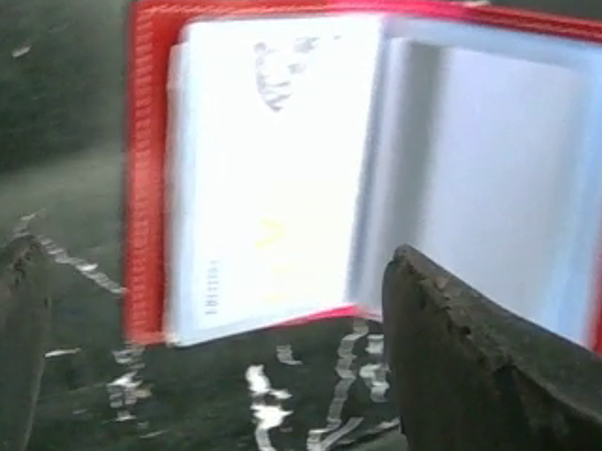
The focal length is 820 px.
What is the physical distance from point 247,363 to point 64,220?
3.15 inches

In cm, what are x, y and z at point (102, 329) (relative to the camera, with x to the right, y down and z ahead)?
(-6.0, 3.1, 24.2)

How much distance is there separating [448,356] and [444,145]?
14.8 centimetres

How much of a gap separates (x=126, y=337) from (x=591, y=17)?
7.07 inches

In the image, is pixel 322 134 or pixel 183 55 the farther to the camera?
pixel 322 134

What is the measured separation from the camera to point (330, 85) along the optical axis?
9.01 inches

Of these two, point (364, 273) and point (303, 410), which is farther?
point (303, 410)

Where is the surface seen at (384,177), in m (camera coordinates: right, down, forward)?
(0.025, -0.015, 0.248)

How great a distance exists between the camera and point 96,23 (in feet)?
0.674

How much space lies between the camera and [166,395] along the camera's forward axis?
0.261m

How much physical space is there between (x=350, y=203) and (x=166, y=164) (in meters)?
0.057

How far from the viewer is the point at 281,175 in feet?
0.765

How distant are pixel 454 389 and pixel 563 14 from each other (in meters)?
0.193

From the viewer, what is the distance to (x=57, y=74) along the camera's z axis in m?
0.206

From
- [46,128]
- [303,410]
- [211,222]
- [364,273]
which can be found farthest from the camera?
[303,410]

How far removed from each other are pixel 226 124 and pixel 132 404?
97 millimetres

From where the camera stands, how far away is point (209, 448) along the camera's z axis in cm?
27.6

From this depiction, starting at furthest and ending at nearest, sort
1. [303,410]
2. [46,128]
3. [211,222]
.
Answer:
[303,410] > [211,222] > [46,128]

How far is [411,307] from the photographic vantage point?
0.406 feet

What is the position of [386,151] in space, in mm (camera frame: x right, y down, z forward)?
(25, -22, 245)

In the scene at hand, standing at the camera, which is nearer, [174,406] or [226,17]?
[226,17]

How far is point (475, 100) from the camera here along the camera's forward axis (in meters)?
0.236

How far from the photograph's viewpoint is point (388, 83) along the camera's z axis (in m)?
0.237
